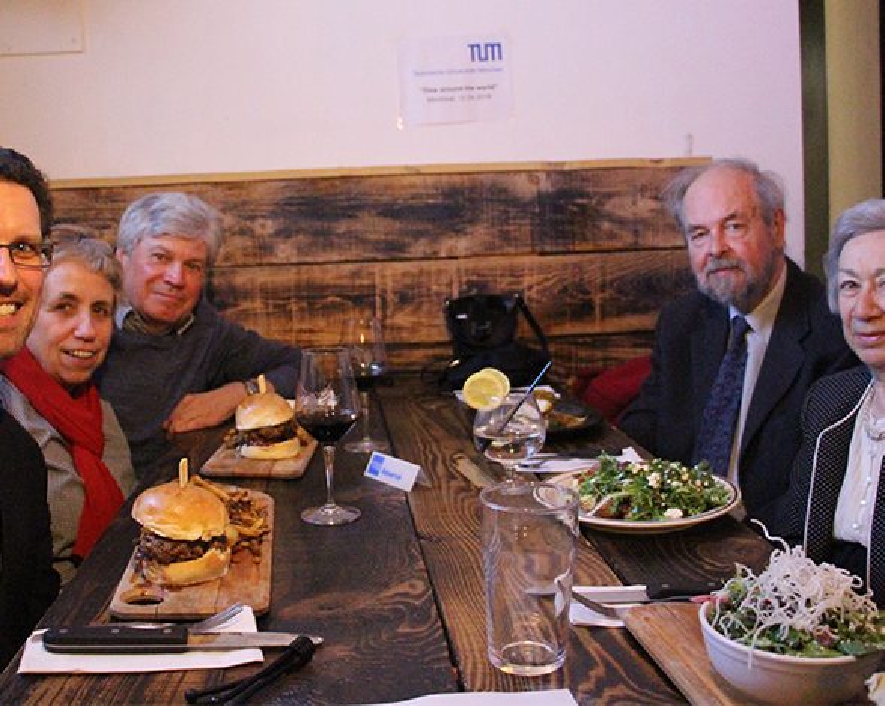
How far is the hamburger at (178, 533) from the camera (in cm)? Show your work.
Edge pixels: (177, 480), (177, 587)
Actual size across the line of sight ≈ 14.7 cm
Apparent size = 587 − 480 = 107 px
Focal length ≈ 970 px
Distance = focal length × actual size ÷ apparent size = 970 × 14.7 ÷ 107 = 133.3 cm
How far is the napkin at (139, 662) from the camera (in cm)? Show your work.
Edge pixels: (20, 659), (254, 631)
Actual size across the line of sight ≈ 26.8 cm
Apparent size = √((254 − 20)² + (659 − 631)²) = 236 px
Distance = focal length × actual size ÷ apparent size = 970 × 26.8 ÷ 236 = 110.2 cm
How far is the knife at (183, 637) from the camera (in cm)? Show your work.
Edge pixels: (41, 639), (323, 639)
Actual size across the line of sight ≈ 32.6 cm
Apparent size = 323 − 41 = 282 px
Distance = focal length × actual size ÷ apparent size = 970 × 32.6 ÷ 282 = 112.1 cm
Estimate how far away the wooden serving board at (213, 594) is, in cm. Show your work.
Edge pixels: (110, 600), (272, 600)
Actual size across the line of sight ≈ 21.0 cm
Apparent size = 272 − 110 = 162 px
Distance = focal length × actual size ÷ apparent size = 970 × 21.0 ÷ 162 = 125.7 cm
